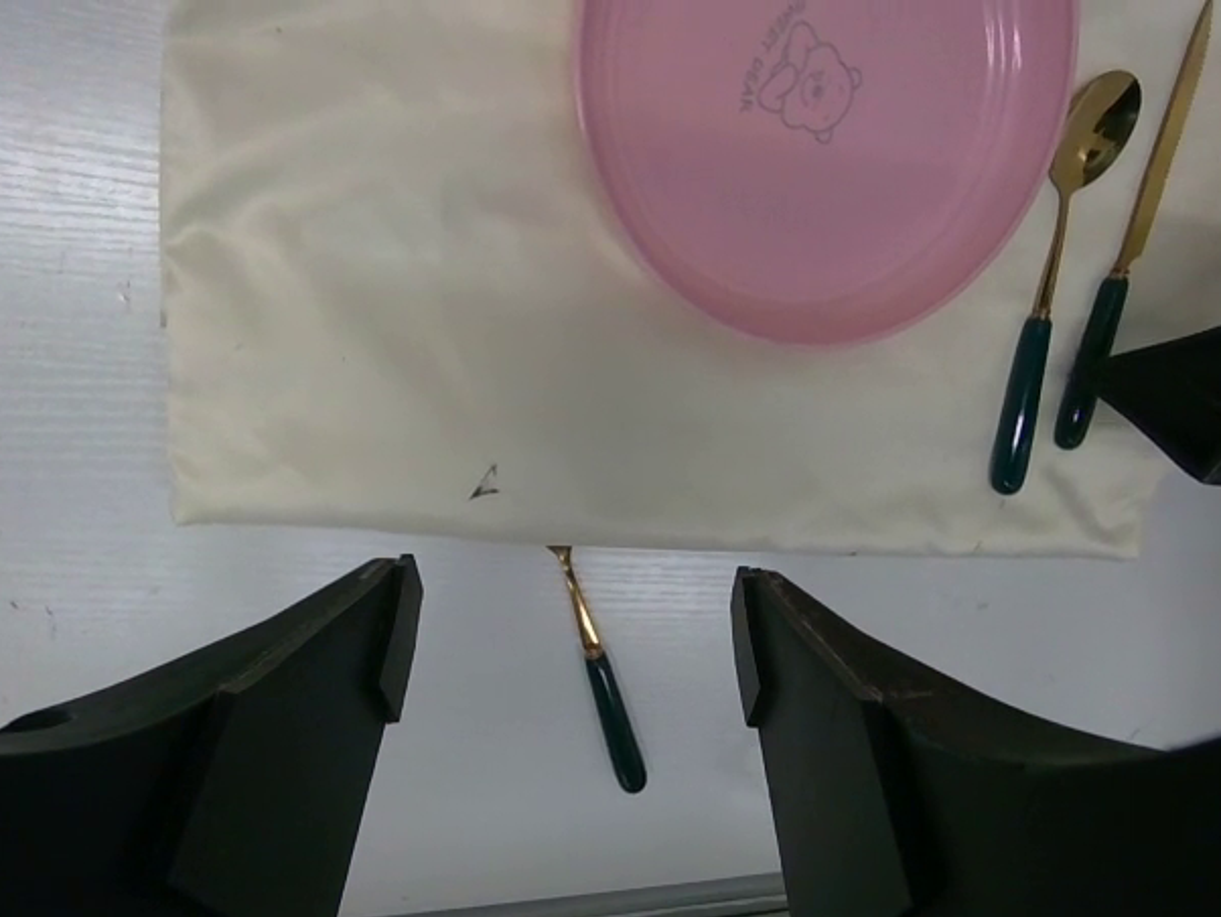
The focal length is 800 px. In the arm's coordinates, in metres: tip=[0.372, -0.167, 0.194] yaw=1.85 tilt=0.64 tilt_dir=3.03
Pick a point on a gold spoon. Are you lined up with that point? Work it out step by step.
Gold spoon: at (1104, 110)
Going straight down, the gripper lands at: (466, 409)
Gap right in the image ≈ 0.268 m
Gap up in the image ≈ 0.118 m
Image right, in the arm's axes = (cos(yaw), sin(yaw)) = (cos(1.85), sin(1.85)) = (-0.276, 0.961)
Image up, in the arm's axes = (-sin(yaw), cos(yaw)) = (-0.961, -0.276)
Move = gap right · image right + gap up · image up = 0.268 · (-0.276, 0.961) + 0.118 · (-0.961, -0.276) = (-0.187, 0.225) m
New position = tip + move = (0.372, -0.167) + (-0.187, 0.225) = (0.185, 0.058) m
Distance to move = √((-0.187)² + 0.225²) = 0.293 m
Lined up (within 0.02 m)? 0.293 ≥ 0.02, so no
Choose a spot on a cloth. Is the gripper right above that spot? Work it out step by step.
Cloth: at (424, 343)
Going straight down, the gripper lands at: (466, 409)
Gap right in the image ≈ -0.015 m
Gap up in the image ≈ 0.025 m
Image right, in the arm's axes = (cos(yaw), sin(yaw)) = (cos(1.85), sin(1.85)) = (-0.276, 0.961)
Image up, in the arm's axes = (-sin(yaw), cos(yaw)) = (-0.961, -0.276)
Move = gap right · image right + gap up · image up = -0.015 · (-0.276, 0.961) + 0.025 · (-0.961, -0.276) = (-0.020, -0.021) m
New position = tip + move = (0.372, -0.167) + (-0.020, -0.021) = (0.352, -0.188) m
Distance to move = √((-0.020)² + (-0.021)²) = 0.029 m
Lined up (within 0.02 m)? 0.029 ≥ 0.02, so no
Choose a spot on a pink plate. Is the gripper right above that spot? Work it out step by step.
Pink plate: at (816, 163)
Going straight down, the gripper lands at: (466, 409)
Gap right in the image ≈ 0.140 m
Gap up in the image ≈ 0.093 m
Image right, in the arm's axes = (cos(yaw), sin(yaw)) = (cos(1.85), sin(1.85)) = (-0.276, 0.961)
Image up, in the arm's axes = (-sin(yaw), cos(yaw)) = (-0.961, -0.276)
Move = gap right · image right + gap up · image up = 0.140 · (-0.276, 0.961) + 0.093 · (-0.961, -0.276) = (-0.128, 0.109) m
New position = tip + move = (0.372, -0.167) + (-0.128, 0.109) = (0.244, -0.058) m
Distance to move = √((-0.128)² + 0.109²) = 0.168 m
Lined up (within 0.02 m)? 0.168 ≥ 0.02, so no
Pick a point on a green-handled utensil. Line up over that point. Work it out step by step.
Green-handled utensil: at (623, 741)
Going straight down, the gripper lands at: (466, 409)
Gap right in the image ≈ 0.068 m
Gap up in the image ≈ -0.164 m
Image right, in the arm's axes = (cos(yaw), sin(yaw)) = (cos(1.85), sin(1.85)) = (-0.276, 0.961)
Image up, in the arm's axes = (-sin(yaw), cos(yaw)) = (-0.961, -0.276)
Move = gap right · image right + gap up · image up = 0.068 · (-0.276, 0.961) + (-0.164) · (-0.961, -0.276) = (0.139, 0.111) m
New position = tip + move = (0.372, -0.167) + (0.139, 0.111) = (0.511, -0.056) m
Distance to move = √(0.139² + 0.111²) = 0.178 m
Lined up to begin with (within 0.02 m)? 0.178 ≥ 0.02, so no
